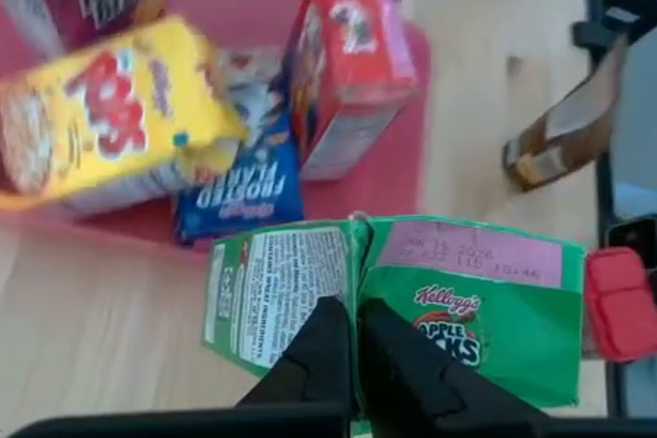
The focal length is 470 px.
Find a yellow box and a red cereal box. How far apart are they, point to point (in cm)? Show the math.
Yellow box: pixel (117, 130), depth ≈ 23.3 cm
Red cereal box: pixel (351, 64), depth ≈ 22.2 cm
Offset in the image plane ≈ 11.8 cm
Depth offset = 23.3 - 22.2 = 1.1 cm
Straight-line distance = sqrt(offset in the image plane^2 + depth offset^2) = sqrt(11.8^2 + 1.1^2) = 11.9 cm
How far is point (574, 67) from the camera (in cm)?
43.9
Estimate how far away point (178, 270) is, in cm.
29.4
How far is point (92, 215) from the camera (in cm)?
28.7
